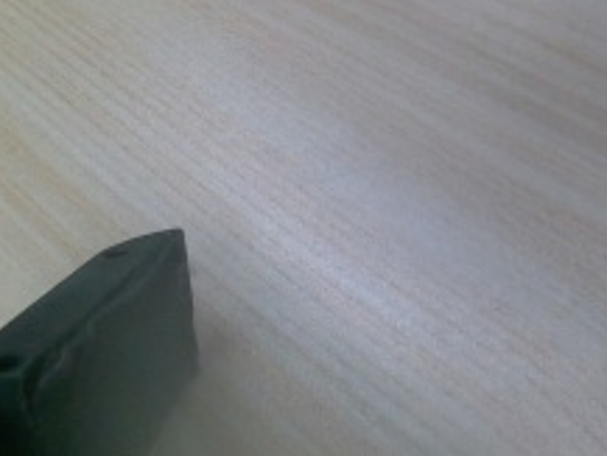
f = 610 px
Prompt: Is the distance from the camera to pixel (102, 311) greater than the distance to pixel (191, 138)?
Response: No

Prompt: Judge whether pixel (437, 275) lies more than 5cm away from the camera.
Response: Yes

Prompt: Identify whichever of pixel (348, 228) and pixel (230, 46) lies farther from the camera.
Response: Pixel (230, 46) lies farther out.

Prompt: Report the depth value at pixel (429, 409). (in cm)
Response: It's 9.4cm away.

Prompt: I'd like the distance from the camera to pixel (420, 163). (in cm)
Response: Pixel (420, 163) sits about 11.5cm away.

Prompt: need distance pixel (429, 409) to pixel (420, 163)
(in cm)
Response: 4.6cm

